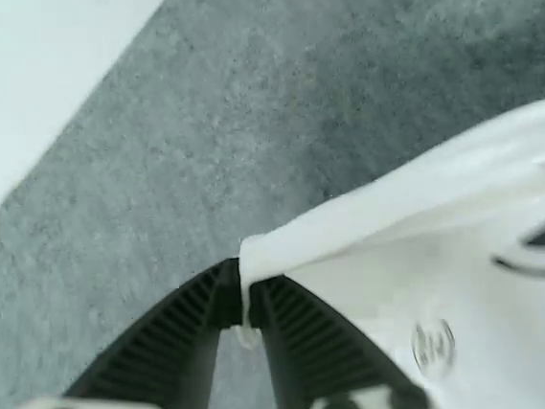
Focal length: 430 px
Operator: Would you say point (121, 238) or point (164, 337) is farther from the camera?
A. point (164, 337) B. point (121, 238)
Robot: B.
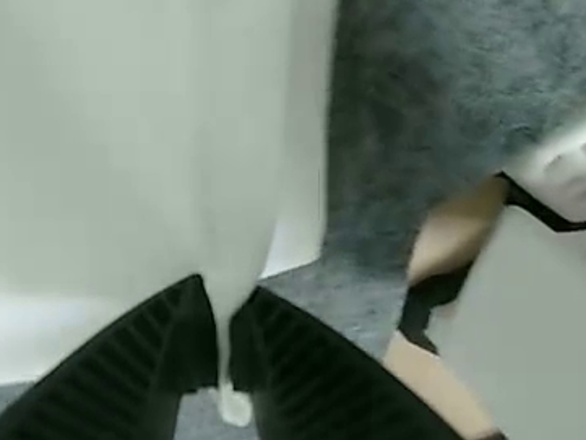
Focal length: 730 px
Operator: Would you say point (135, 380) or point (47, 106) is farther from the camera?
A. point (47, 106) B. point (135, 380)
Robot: A.
